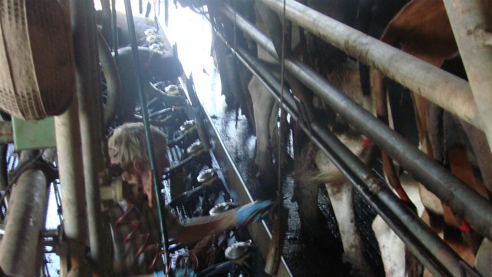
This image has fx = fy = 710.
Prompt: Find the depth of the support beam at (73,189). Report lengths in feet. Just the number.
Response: 8.0

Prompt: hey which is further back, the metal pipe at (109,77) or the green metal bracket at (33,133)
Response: metal pipe

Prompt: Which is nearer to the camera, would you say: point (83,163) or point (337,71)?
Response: point (83,163)

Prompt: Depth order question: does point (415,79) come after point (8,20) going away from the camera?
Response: yes

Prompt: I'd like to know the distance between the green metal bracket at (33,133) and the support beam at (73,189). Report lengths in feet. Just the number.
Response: 1.0

